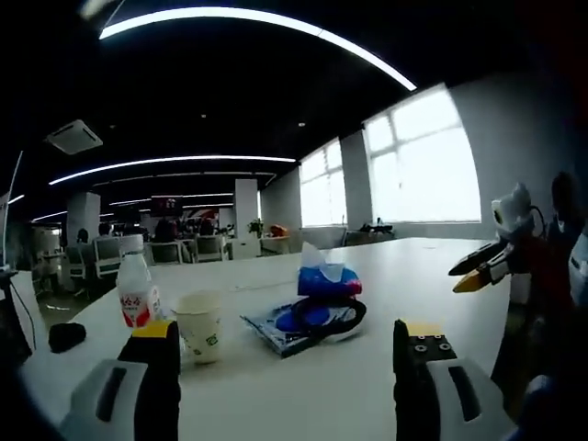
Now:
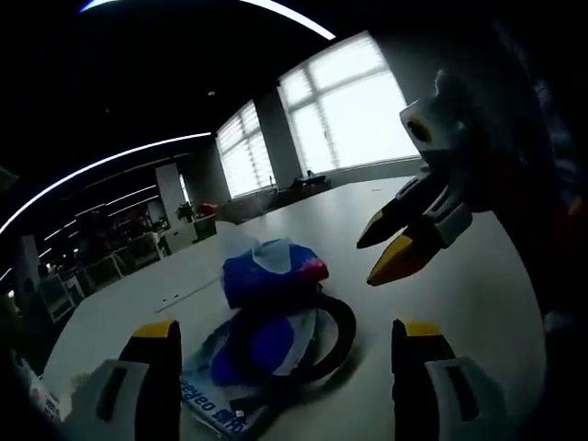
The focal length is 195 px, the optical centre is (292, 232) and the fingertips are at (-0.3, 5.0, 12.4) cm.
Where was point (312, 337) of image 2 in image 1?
[340, 316]
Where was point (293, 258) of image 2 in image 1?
[343, 275]
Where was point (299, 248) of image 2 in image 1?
[349, 271]
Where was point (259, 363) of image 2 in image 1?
[307, 321]
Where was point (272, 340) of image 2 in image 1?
[317, 314]
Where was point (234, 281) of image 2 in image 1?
[305, 279]
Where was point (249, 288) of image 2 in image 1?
[313, 286]
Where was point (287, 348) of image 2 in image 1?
[324, 320]
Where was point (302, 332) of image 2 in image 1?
[335, 314]
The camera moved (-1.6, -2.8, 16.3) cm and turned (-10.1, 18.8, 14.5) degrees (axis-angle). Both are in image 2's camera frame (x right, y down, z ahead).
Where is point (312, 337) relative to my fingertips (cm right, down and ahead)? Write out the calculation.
Same point in image 1: (340, 316)
Lens distortion: noticeable, but triangulation still works here
With the camera's turn undone = (340, 316) rotated by (10.1, -18.8, -14.5) degrees = (288, 270)
Parallax in y = 270 - 337 = -67 px
Pixels from centre = 270 - 232 = 38 px
Depth = (focal length * move down - pixels from centre * move ahead) / parallax = (195 * (-2.8) - 38 * 16.3) / (-67) = (-546 - 619.4) / (-67) = -1165.4 / (-67) = 17.4 cm
Right of the camera: about 2.0 cm
Down from the camera: about 10.5 cm
Offset = (right, down, depth) - fingertips = (2.0, 10.5, 17.4) - (-0.3, 5.0, 12.4) = (2.3, 5.5, 5.0) cm
Between the fingers? no
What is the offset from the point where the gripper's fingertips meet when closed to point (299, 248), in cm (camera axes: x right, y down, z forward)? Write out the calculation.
Same point in image 1: (349, 271)
Lens distortion: small
With the camera's turn undone = (349, 271) rotated by (10.1, -18.8, -14.5) degrees = (287, 229)
Parallax in y = 229 - 248 = -19 px
Pixels from centre = 229 - 232 = -3 px
Depth = (focal length * move down - pixels from centre * move ahead) / parallax = (195 * (-2.8) - (-3) * 16.3) / (-19) = (-546 - (-48.9)) / (-19) = -497.1 / (-19) = 26.2 cm
Right of the camera = (x - centre x) * depth / focal length = (299 - 292) * 26.2 / 195 = 0.9 cm
Down from the camera = (y - centre y) * depth / focal length = (248 - 232) * 26.2 / 195 = 2.1 cm
Offset = (right, down, depth) - fingertips = (0.9, 2.1, 26.2) - (-0.3, 5.0, 12.4) = (1.2, -2.9, 13.8) cm
Between the fingers? no
